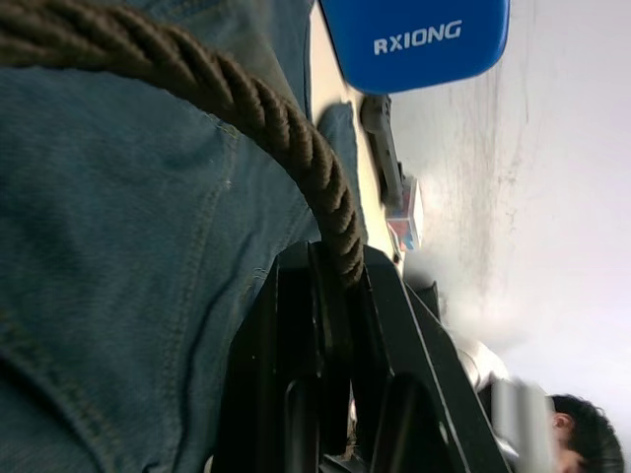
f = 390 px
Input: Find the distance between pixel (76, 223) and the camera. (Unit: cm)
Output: 14.1 centimetres
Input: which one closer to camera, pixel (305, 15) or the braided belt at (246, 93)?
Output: the braided belt at (246, 93)
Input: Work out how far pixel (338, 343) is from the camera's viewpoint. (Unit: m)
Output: 0.062 metres
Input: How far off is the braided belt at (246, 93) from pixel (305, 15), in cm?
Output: 30.2 centimetres
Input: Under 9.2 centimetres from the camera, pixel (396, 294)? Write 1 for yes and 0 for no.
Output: 1
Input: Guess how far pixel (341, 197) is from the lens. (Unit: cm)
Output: 6.8 centimetres
